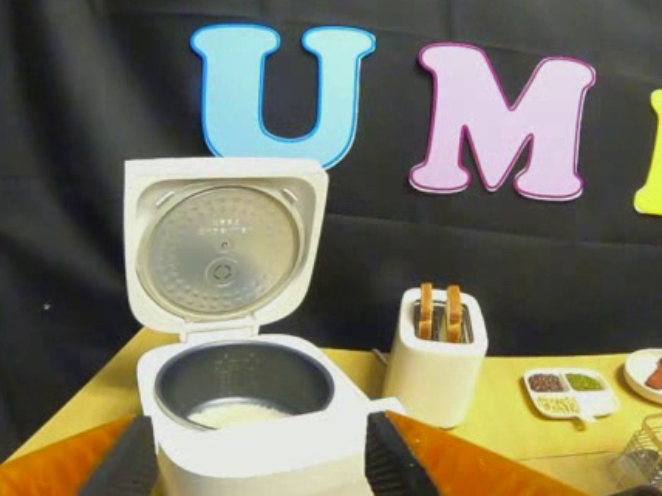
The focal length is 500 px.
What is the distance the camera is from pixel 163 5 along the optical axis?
74.0cm

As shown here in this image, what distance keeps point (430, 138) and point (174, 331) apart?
1.886 ft

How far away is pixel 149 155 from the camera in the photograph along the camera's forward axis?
0.83m

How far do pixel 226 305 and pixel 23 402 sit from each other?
716 mm

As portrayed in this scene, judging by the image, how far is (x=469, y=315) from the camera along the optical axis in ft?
2.33

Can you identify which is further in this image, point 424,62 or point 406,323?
point 424,62

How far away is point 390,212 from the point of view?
2.940ft

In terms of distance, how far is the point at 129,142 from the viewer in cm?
82.0

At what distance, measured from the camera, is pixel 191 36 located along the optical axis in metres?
0.77

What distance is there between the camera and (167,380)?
524 millimetres

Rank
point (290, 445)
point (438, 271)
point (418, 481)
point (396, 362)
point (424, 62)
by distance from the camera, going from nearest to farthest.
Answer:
1. point (418, 481)
2. point (290, 445)
3. point (396, 362)
4. point (424, 62)
5. point (438, 271)

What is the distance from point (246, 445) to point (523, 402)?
53.7 centimetres

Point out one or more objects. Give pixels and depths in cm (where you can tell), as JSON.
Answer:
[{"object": "white rice cooker", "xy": [254, 473], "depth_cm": 34.5}, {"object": "wire chopstick holder", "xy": [656, 447]}, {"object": "white toaster", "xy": [435, 357], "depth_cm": 62.0}]

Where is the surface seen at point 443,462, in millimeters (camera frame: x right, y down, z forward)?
(32, 66, 121)

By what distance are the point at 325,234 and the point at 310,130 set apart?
21.3cm

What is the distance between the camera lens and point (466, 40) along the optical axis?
2.620ft

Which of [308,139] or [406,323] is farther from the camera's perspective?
[308,139]

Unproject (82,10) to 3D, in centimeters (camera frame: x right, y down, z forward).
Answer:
(-44.8, -49.5, 72.6)
